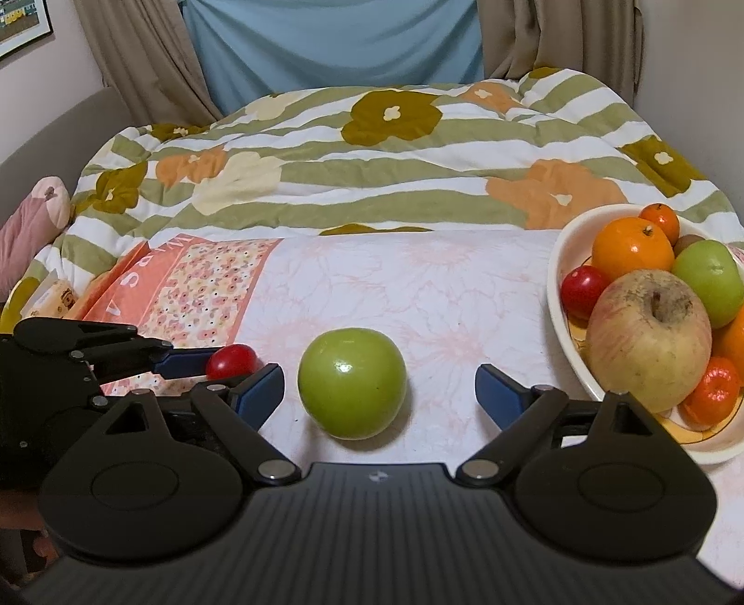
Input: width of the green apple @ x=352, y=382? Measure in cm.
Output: 5.4 centimeters
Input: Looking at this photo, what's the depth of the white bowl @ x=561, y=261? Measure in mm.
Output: 197 millimeters
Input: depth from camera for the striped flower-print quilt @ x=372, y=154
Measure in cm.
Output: 72.8 centimeters
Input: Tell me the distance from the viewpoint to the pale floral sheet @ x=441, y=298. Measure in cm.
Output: 23.1 centimeters
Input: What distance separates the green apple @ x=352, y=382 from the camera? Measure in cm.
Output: 15.2 centimeters
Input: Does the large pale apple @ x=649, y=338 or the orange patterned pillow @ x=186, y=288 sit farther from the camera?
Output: The orange patterned pillow
